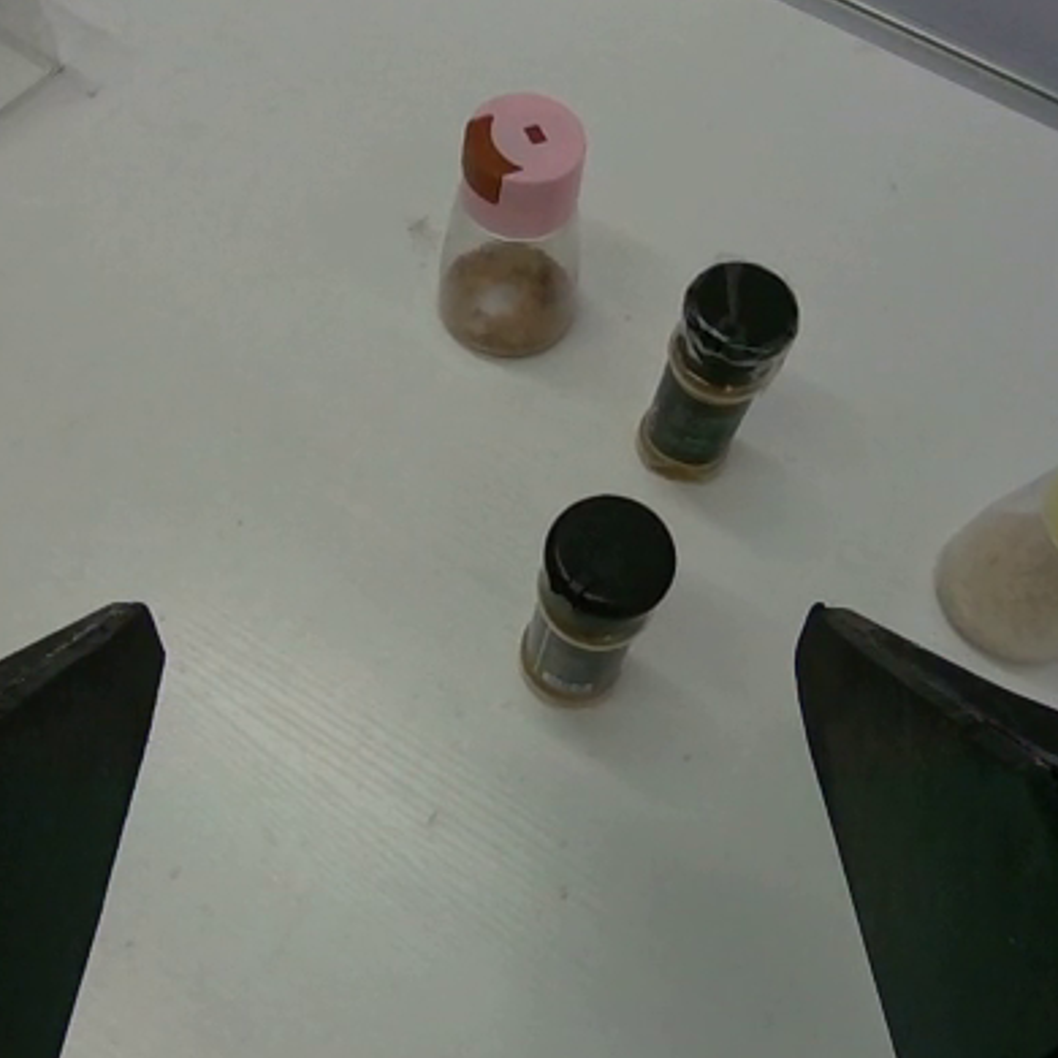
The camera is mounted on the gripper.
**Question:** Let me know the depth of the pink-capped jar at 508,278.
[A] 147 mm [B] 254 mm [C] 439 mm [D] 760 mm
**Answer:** [C]

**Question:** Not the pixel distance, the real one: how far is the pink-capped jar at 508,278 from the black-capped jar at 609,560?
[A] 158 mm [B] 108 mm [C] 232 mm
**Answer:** [A]

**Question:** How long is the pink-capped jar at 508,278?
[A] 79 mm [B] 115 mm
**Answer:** [B]

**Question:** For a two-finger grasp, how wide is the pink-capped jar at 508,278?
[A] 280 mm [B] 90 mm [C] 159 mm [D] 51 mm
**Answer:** [D]

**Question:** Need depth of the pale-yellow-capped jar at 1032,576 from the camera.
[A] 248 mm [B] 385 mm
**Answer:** [B]

